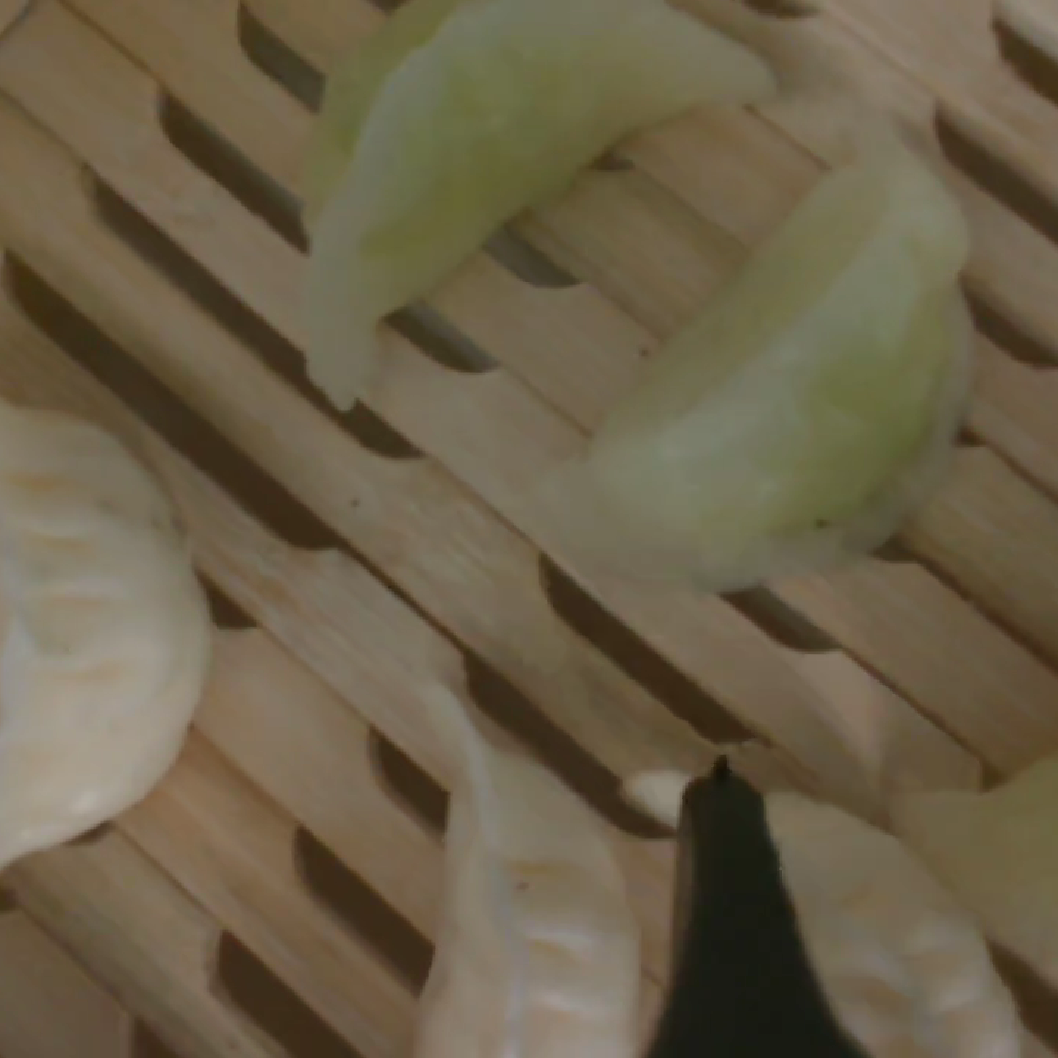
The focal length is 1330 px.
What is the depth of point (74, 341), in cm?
16.1
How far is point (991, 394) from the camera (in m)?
0.147
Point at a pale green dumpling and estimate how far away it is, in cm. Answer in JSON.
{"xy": [761, 465], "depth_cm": 14.4}
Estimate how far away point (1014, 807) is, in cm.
13.5
